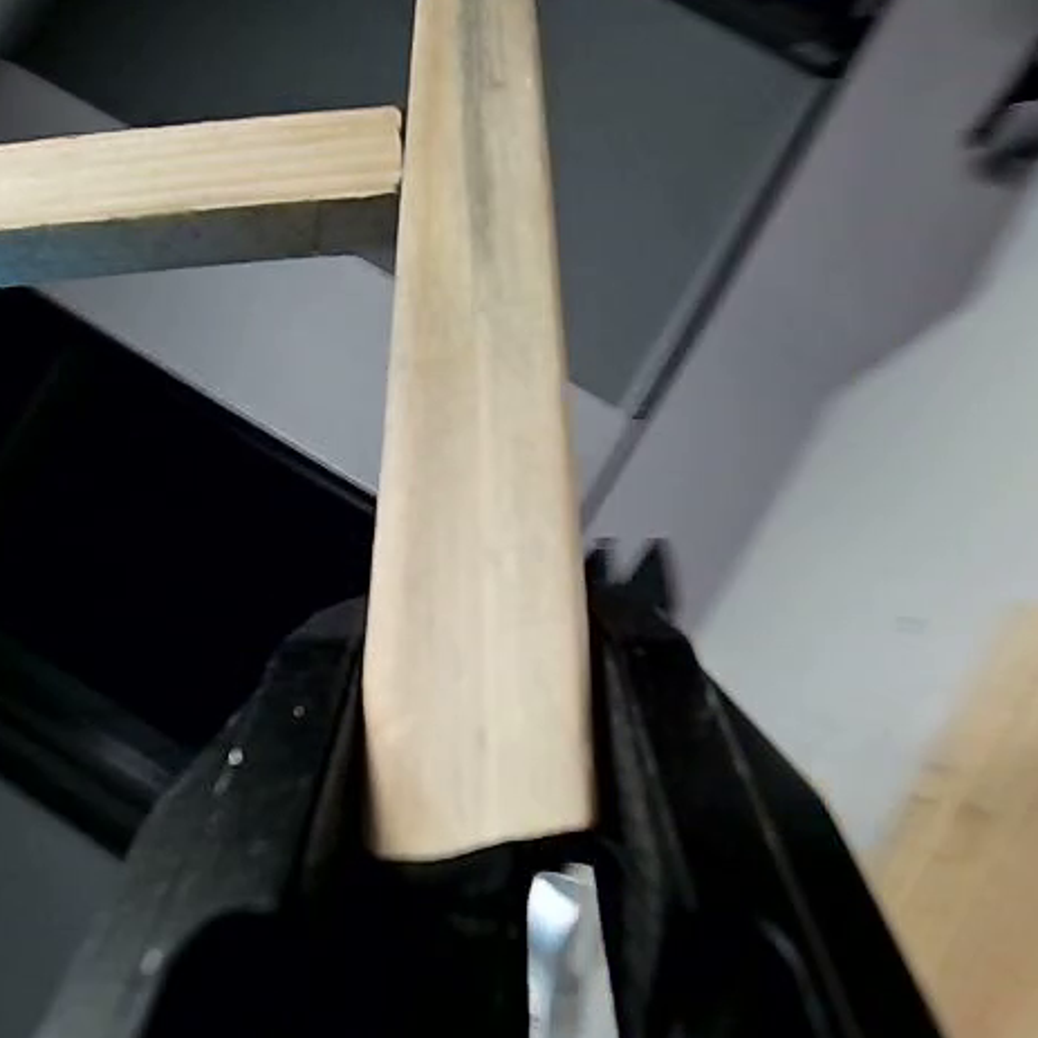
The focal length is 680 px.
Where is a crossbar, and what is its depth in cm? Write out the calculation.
Pixel: (99, 189)
Endpoints: (99, 133), (111, 274)
Size in the image = sqrt((111 - 99)**2 + (274 - 133)**2) = 142 px
Real size ~ 2.6 cm
Distance from the camera = focal length * real size / size in the image = 680 * 2.6 / 142 = 12.5 cm
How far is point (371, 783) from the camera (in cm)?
6.3
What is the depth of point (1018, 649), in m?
0.33
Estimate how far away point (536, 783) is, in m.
0.06
